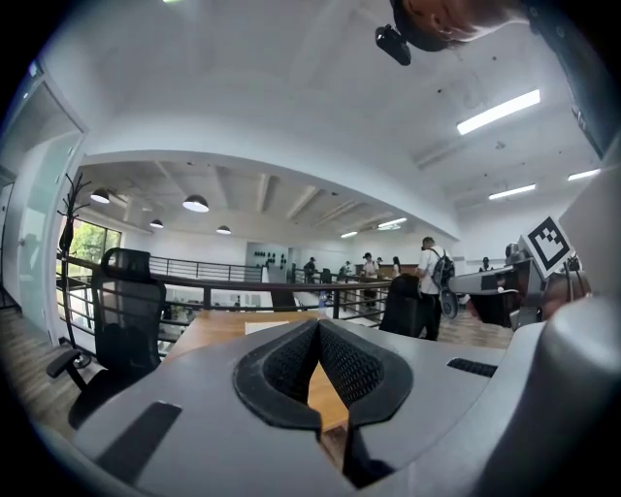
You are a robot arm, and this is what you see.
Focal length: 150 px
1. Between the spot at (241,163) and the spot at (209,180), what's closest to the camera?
The spot at (241,163).
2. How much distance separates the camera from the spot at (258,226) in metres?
Roughly 6.37 meters.
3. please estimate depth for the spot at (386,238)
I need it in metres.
Roughly 5.83 meters.
